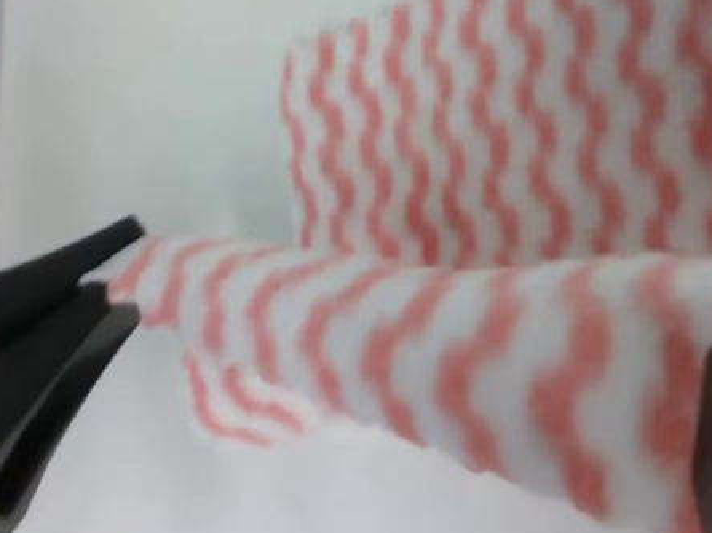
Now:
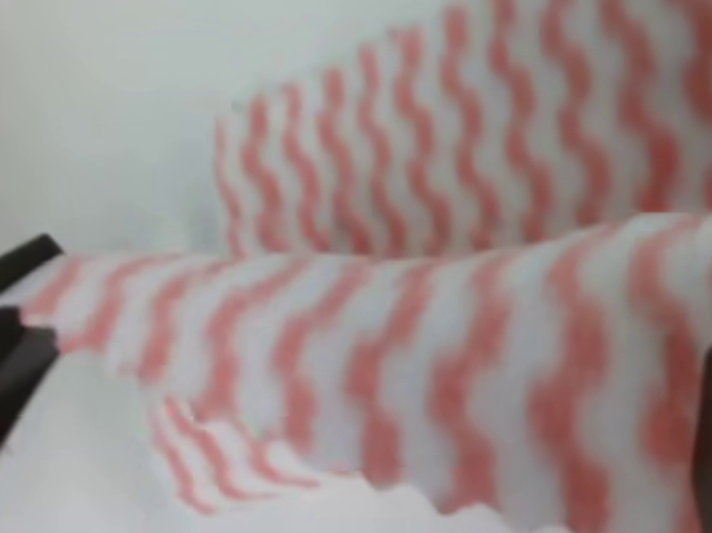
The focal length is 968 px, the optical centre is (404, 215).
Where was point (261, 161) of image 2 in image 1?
[325, 96]
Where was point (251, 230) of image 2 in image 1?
[314, 160]
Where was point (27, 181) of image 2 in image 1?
[91, 118]
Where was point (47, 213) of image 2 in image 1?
[110, 148]
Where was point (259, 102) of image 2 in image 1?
[324, 41]
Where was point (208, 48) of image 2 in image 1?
out of view
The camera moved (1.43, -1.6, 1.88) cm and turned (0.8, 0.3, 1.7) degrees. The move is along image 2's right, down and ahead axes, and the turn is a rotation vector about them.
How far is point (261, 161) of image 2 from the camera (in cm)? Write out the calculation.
In image 1: (325, 96)
Lens distortion: small
Without the rotation = (325, 96) rotated by (-0.8, -0.3, -1.7) degrees = (317, 112)
Disparity in x = 317 - 261 = 56 px
Pixels from centre = 317 - 404 = -87 px
Depth = (focal length × move right - pixels from centre × move ahead) / disparity = (968 × 1.43 - (-87) × 1.88) / 56 = (1384.24 - (-163.56)) / 56 = 1547.8 / 56 = 27.6 cm
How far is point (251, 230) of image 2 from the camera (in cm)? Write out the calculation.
In image 1: (314, 160)
Lens distortion: small
Without the rotation = (314, 160) rotated by (-0.8, -0.3, -1.7) degrees = (308, 176)
Disparity in x = 308 - 251 = 57 px
Pixels from centre = 308 - 404 = -96 px
Depth = (focal length × move right - pixels from centre × move ahead) / disparity = (968 × 1.43 - (-96) × 1.88) / 57 = (1384.24 - (-180.48)) / 57 = 1564.72 / 57 = 27.5 cm
